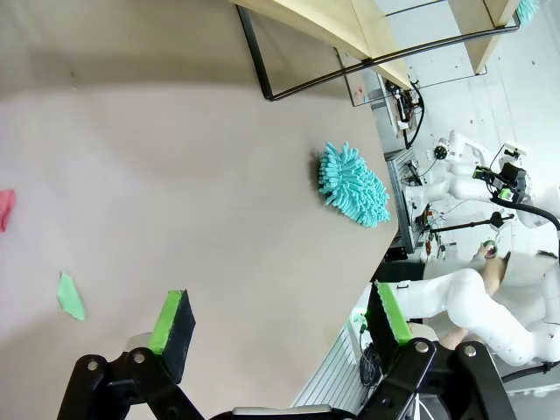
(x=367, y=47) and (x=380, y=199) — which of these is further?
(x=380, y=199)

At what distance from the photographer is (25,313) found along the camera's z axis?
0.155 meters

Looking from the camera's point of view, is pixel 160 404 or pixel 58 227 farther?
pixel 58 227

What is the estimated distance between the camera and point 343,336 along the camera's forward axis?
856 mm

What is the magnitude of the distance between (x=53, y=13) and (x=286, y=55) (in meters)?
0.407

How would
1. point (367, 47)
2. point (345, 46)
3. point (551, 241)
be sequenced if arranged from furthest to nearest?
point (551, 241), point (367, 47), point (345, 46)

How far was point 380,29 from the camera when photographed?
49.9cm

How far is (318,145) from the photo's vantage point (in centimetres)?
55.7

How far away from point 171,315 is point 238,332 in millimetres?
224

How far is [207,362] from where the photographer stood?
0.279 meters

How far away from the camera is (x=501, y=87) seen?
8.425ft

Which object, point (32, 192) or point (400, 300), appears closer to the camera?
point (32, 192)

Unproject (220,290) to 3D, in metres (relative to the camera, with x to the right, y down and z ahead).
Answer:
(-0.060, 0.077, 0.313)

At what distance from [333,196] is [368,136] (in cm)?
39.5

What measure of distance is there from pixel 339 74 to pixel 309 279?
0.949ft

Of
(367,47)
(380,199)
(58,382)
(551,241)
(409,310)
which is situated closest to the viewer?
(58,382)

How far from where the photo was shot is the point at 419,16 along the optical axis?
2.760m

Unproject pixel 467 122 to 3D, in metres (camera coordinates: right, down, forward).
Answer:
(2.012, -0.992, 2.889)

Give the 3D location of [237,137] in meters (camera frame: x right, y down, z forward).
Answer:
(-0.051, -0.092, 0.372)

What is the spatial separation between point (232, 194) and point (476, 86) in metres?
3.451

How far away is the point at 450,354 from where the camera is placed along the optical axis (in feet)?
0.299

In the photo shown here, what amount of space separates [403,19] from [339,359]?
3.497 m

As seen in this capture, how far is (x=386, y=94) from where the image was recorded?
64.15 inches
